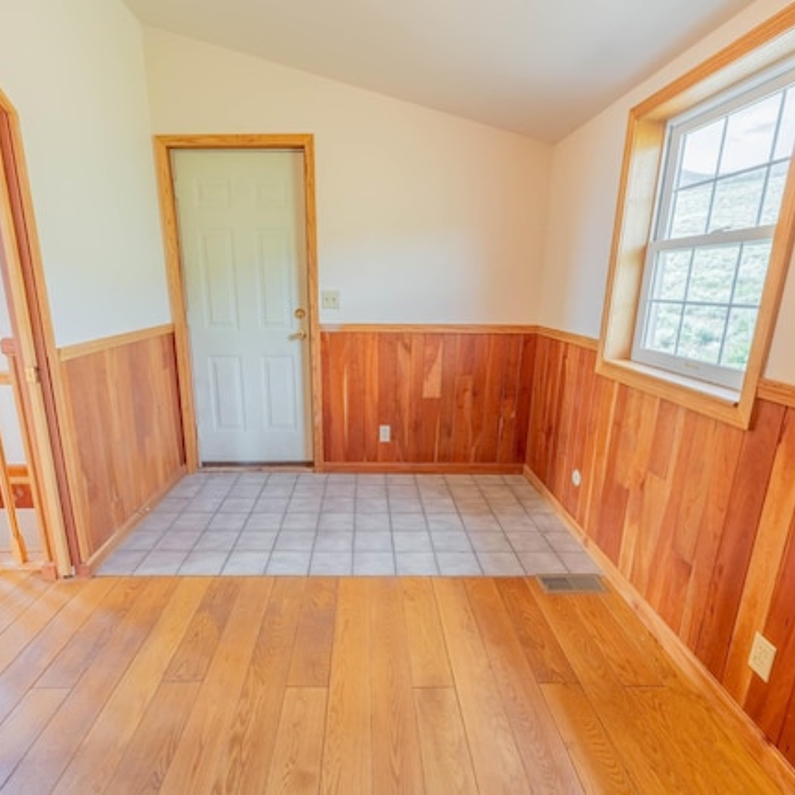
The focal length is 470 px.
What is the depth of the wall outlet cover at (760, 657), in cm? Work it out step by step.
Opposite edges: (757, 631), (767, 682)
Real size ≈ 14.0 cm
Size in pixels = √((767 − 757)² + (682 − 631)²) = 52 px
Depth = focal length × real size / size in pixels = 470 × 14.0 / 52 = 126.5 cm
